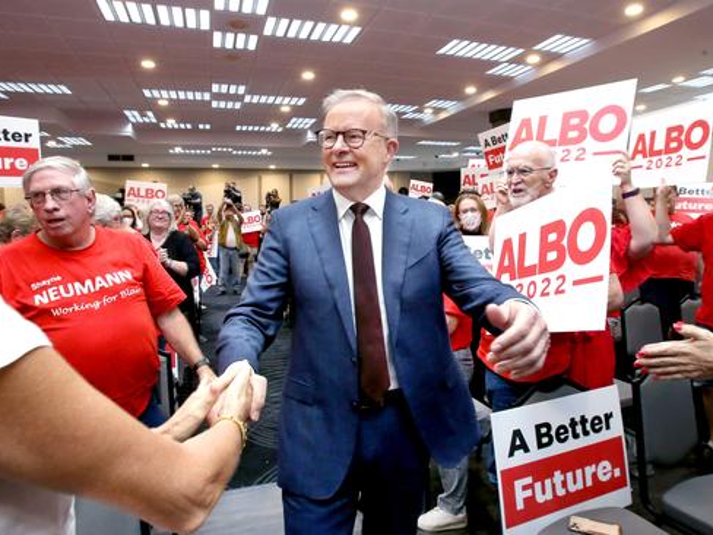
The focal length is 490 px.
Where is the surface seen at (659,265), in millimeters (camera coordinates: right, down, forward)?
(2477, -18, 4115)

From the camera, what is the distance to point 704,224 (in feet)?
11.3

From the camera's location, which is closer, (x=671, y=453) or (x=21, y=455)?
(x=21, y=455)

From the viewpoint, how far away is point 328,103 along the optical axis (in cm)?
166

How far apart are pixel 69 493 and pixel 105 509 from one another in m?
1.32

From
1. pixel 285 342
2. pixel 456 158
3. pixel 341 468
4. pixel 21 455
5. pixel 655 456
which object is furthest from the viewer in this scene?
pixel 456 158

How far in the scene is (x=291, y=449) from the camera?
4.87 ft

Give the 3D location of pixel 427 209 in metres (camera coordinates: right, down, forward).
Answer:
(0.23, -0.19, 1.61)

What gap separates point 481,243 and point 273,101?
9702mm

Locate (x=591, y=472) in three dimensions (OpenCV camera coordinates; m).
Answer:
(0.91, 0.80, 1.93)

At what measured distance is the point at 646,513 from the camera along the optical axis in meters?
2.87

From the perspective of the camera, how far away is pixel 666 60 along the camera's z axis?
905 centimetres

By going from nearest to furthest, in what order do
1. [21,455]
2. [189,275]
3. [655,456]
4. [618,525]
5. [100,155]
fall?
[21,455], [618,525], [655,456], [189,275], [100,155]

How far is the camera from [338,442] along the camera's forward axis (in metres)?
1.45

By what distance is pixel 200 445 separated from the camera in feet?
2.15

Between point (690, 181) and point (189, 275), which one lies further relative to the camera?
point (189, 275)

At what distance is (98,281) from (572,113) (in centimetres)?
237

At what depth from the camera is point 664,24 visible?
23.8ft

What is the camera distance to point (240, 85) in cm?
1035

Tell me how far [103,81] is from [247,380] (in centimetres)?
1092

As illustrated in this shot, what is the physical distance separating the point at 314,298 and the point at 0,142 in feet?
10.5

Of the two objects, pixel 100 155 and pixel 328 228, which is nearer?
pixel 328 228

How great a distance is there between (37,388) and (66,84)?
38.4 feet
